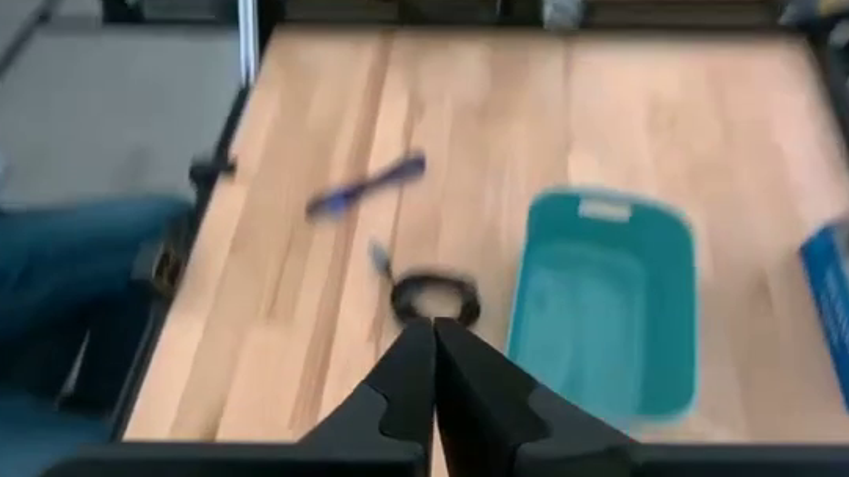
Q1. From the tips of the fingers, how far forward along the approach axis is the teal bin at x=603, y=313? Use a full sentence.
A1. The approach depth from the fingertips to the teal bin is about 343 mm.

Q2. The teal bin, left of the hand or right of it? Use a full sentence.
A2. In the photo, the teal bin is found to the right of the gripper.

